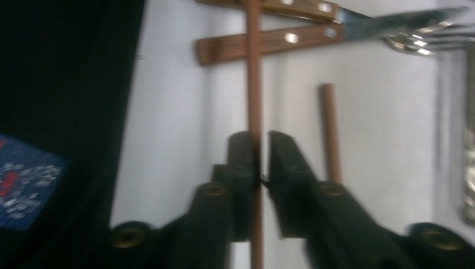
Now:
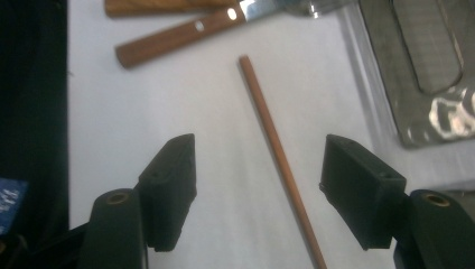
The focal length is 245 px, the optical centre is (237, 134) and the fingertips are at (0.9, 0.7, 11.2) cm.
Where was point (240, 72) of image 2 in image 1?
[318, 99]
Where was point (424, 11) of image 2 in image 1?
out of view
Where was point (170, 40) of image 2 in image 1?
[258, 46]
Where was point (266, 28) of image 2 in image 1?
[357, 54]
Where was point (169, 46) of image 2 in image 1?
[255, 52]
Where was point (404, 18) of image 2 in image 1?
out of view
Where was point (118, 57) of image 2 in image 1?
[196, 51]
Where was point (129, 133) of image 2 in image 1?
[189, 138]
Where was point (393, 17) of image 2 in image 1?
out of view
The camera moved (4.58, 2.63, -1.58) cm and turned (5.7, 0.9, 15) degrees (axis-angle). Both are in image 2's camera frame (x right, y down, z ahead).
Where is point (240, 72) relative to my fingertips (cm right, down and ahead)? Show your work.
Match in image 1: (318, 99)
Lens distortion: small
Corrected for the turn = (318, 99) rotated by (-5.7, -0.9, -15) degrees = (304, 105)
Parallax in x = 304 - 240 = 64 px
Pixels from centre = 304 - 237 = 67 px
Depth = (focal length * move right - pixels from centre * move ahead) / parallax = (245 * 4.58 - 67 * (-1.58)) / 64 = (1122.1 - (-105.86)) / 64 = 1227.96 / 64 = 19.2 cm
Right of the camera = (x - centre x) * depth / focal length = (240 - 237) * 19.2 / 245 = 0.2 cm
Down from the camera = (y - centre y) * depth / focal length = (72 - 134) * 19.2 / 245 = -4.9 cm
From the fingertips = (right, down, depth) - fingertips = (0.2, -4.9, 19.2) - (0.9, 0.7, 11.2) = (-0.7, -5.6, 8.0) cm
Is that point where the fingertips would close? no
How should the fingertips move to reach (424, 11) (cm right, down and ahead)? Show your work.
Match in image 1: out of view, so can't triangulate
Depth ≈ 16.0 cm
Right of the camera ≈ 12.4 cm
Down from the camera ≈ -8.1 cm
From the fingertips = (right, down, depth) - fingertips = (12.4, -8.1, 16.0) - (0.9, 0.7, 11.2) = (11.5, -8.8, 4.8) cm
Is that point where the fingertips would close? no
